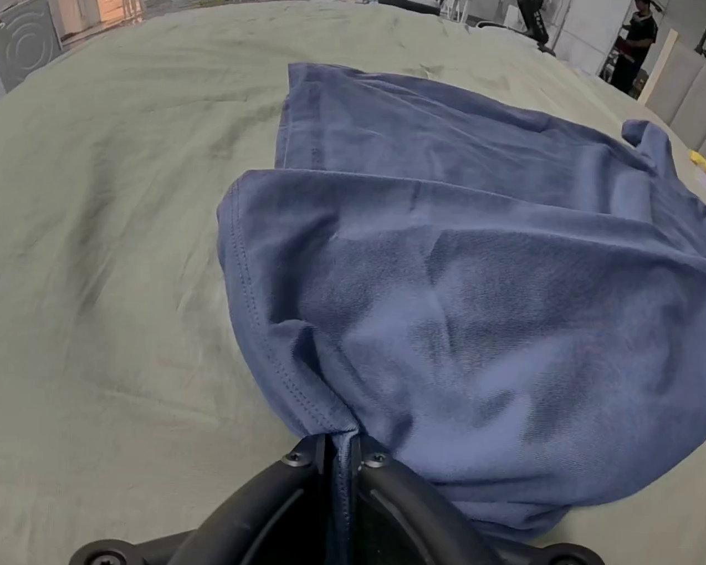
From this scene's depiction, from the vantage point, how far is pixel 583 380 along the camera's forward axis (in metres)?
0.11

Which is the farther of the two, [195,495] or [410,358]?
[410,358]

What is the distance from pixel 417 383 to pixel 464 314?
1.34 inches

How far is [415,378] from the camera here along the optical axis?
113mm

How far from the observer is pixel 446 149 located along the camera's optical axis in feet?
0.62

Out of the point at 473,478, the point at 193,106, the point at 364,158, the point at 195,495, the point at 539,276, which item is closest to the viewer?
the point at 195,495

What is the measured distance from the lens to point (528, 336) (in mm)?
123

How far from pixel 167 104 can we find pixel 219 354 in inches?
9.19

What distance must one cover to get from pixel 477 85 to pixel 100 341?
0.41 meters

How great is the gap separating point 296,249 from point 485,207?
0.331 feet

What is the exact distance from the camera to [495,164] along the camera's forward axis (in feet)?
0.62

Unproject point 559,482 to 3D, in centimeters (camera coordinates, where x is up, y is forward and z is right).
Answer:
(-8.1, 9.6, 8.8)

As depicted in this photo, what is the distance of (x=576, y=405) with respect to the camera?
105 mm

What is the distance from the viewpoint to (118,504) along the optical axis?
0.226 ft

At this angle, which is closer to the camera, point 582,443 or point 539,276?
point 582,443

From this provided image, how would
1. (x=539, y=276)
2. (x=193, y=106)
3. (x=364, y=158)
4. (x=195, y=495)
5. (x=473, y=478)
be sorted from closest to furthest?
(x=195, y=495) < (x=473, y=478) < (x=539, y=276) < (x=364, y=158) < (x=193, y=106)

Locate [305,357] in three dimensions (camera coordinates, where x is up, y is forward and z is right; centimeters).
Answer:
(-2.7, 11.0, -1.7)

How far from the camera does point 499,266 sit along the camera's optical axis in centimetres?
13.0

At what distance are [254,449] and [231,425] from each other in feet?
0.04

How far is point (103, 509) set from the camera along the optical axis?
0.218 ft

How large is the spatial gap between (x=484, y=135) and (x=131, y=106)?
0.30m

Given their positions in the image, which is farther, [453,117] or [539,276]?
[453,117]

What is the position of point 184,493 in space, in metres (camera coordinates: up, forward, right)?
(-0.068, 0.077, -0.054)
